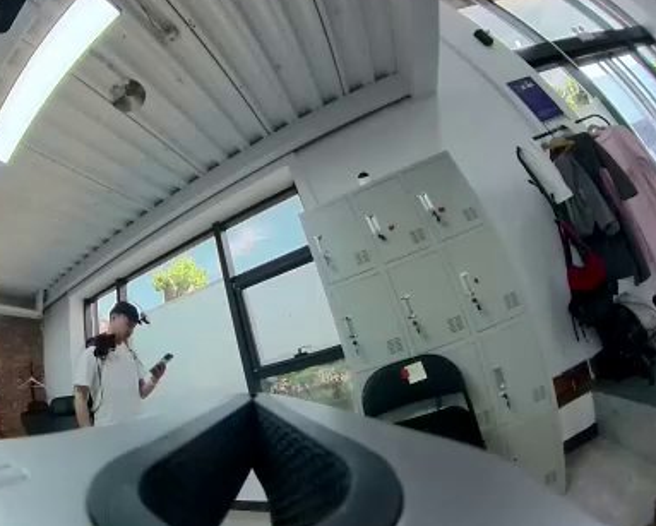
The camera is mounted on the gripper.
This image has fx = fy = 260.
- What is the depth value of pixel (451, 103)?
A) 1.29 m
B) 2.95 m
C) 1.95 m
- C
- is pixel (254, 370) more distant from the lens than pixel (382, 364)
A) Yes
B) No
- A
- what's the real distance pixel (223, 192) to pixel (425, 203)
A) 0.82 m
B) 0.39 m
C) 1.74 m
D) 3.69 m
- C
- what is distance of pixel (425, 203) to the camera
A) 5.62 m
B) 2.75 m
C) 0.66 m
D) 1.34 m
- D
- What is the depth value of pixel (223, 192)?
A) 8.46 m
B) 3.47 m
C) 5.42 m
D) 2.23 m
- D
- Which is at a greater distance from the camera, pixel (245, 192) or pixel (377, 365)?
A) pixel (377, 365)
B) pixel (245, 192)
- B
